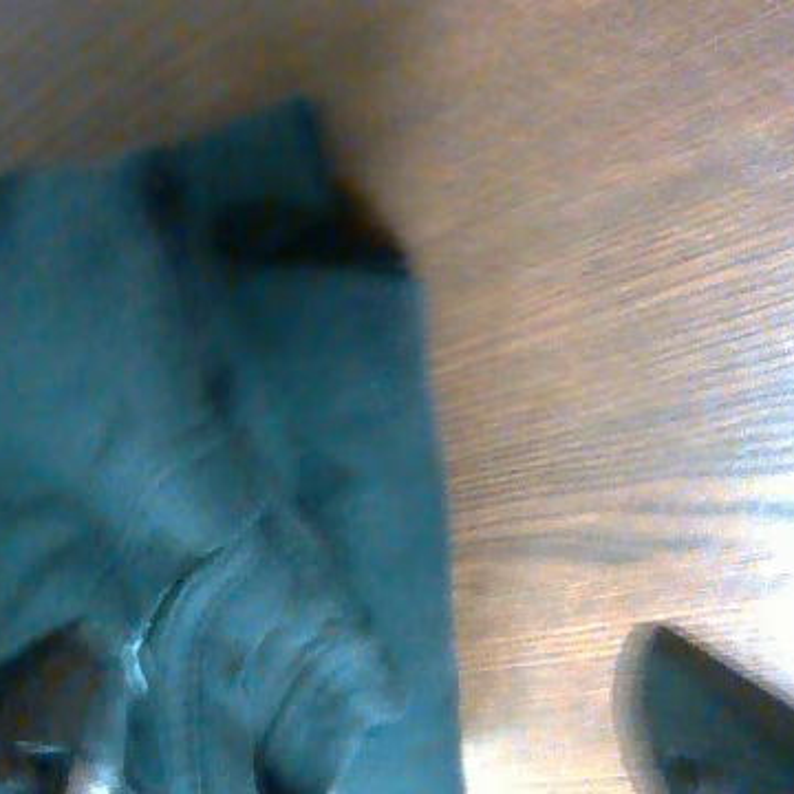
* **forward gap from fingertips along the tool axis to the garment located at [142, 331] (centimeters):** 12.4
* **the garment horizontal side vs hand:** left
